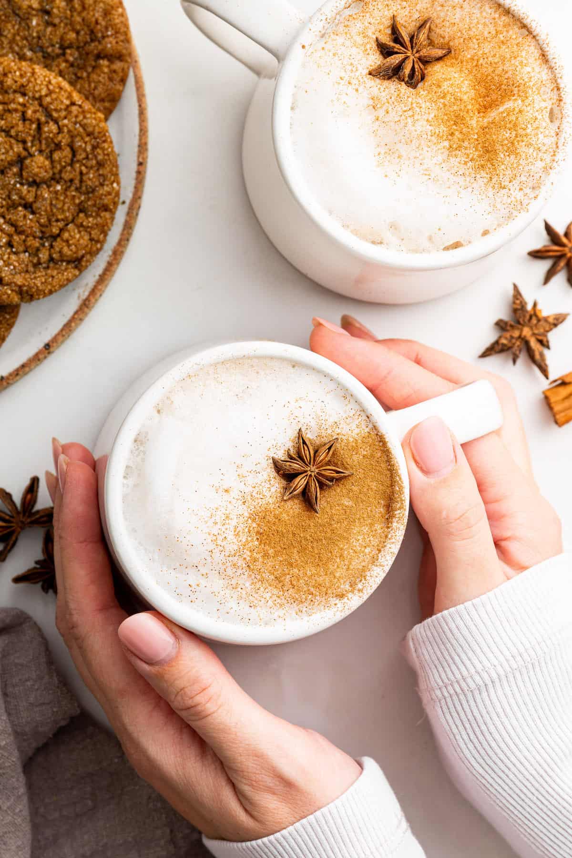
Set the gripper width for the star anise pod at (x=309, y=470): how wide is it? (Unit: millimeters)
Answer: 23
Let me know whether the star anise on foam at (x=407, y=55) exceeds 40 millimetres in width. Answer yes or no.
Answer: no
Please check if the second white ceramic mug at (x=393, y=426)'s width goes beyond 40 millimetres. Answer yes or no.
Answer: yes
